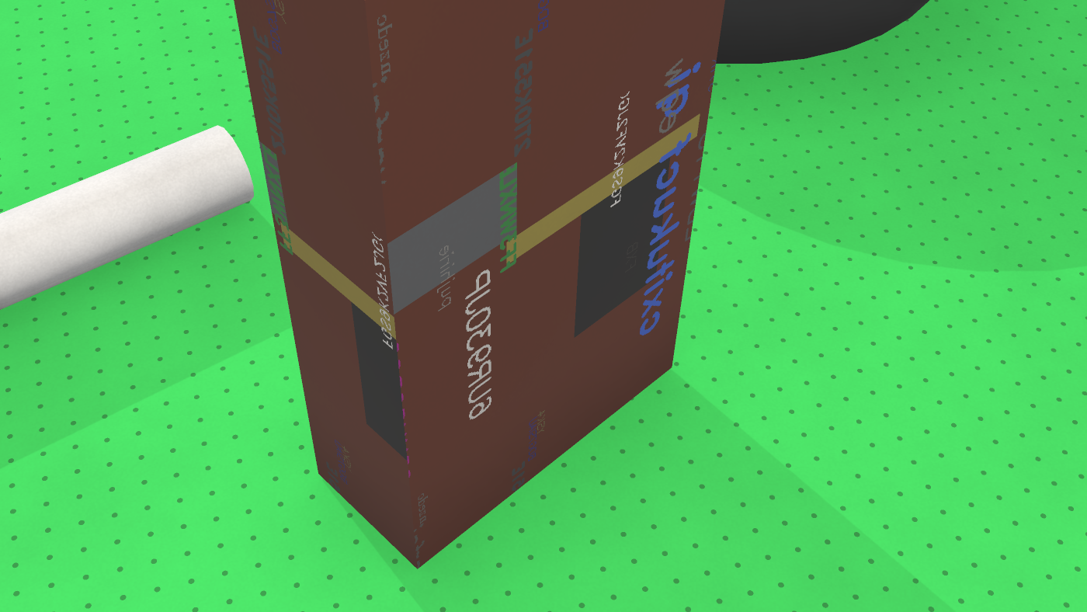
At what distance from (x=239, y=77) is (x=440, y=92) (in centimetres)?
24.8

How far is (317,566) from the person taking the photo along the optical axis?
33.3 cm

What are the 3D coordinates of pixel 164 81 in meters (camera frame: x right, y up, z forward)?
(-0.131, 0.077, 0.460)

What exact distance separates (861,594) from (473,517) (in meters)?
0.098

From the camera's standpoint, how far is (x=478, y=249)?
0.271 m

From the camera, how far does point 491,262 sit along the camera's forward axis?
277mm

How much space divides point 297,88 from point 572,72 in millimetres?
54

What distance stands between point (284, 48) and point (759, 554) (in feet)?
0.588

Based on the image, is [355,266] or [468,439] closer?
[355,266]

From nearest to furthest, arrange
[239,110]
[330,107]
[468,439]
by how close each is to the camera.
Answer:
[330,107], [468,439], [239,110]

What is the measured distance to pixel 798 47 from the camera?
18.32 inches

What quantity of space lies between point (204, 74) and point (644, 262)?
0.208 meters

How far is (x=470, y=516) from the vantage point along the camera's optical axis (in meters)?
0.337

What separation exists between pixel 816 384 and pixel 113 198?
0.682ft

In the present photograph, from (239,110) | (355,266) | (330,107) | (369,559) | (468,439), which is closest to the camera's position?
(330,107)

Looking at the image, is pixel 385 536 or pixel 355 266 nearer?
pixel 355 266

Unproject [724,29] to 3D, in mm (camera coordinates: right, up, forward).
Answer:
(60, 92, 447)

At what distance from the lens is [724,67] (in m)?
0.472

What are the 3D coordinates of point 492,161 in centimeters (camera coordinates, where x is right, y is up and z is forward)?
(-1.0, 2.8, 25.7)

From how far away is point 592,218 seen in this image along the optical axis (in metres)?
0.298

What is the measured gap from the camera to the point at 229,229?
41.2 cm

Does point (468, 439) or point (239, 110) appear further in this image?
point (239, 110)

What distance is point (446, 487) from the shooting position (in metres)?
0.319
